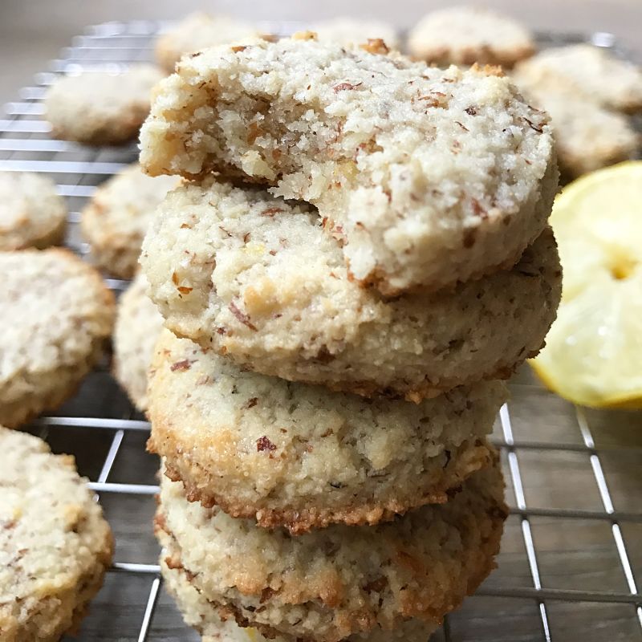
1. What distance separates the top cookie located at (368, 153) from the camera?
Close to 140 millimetres.
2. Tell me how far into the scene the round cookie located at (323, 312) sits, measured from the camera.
Around 140 millimetres.
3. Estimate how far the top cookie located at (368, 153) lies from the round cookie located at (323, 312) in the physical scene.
~21 millimetres
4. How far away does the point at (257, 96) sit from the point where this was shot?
That's 151 millimetres.
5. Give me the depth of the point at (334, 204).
Roughly 147 millimetres.
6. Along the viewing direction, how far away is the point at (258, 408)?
It's 161 millimetres away.
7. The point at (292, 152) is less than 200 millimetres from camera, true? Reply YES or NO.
YES
